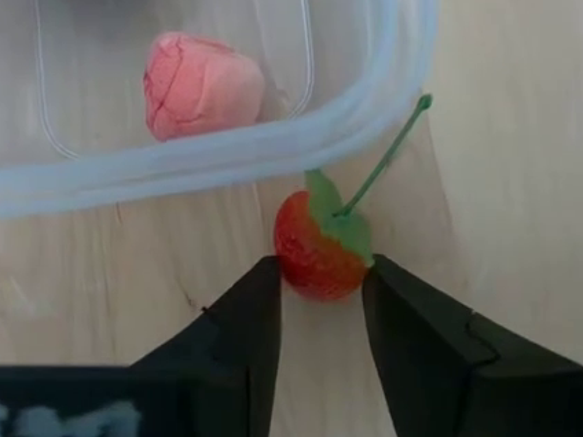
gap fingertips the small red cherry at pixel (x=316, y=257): 0.3 in
